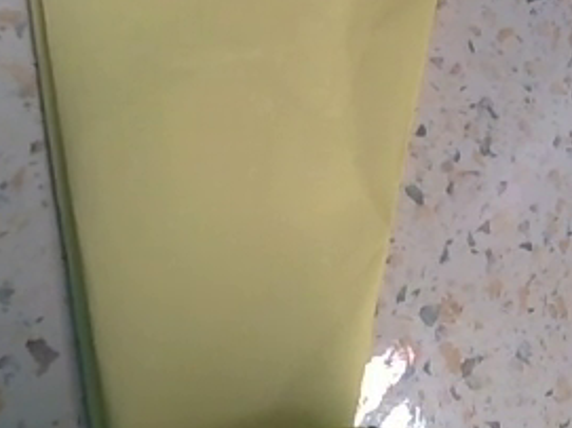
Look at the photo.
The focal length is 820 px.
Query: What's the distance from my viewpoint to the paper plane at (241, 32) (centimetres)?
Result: 9.7 cm.
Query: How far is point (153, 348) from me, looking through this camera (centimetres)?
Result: 9.0 cm.
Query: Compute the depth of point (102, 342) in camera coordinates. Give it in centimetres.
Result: 8.7 cm.
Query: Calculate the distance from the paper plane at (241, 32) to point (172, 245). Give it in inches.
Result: 1.0 in.
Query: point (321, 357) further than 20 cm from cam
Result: No.
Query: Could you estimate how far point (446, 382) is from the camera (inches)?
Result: 4.2 in.
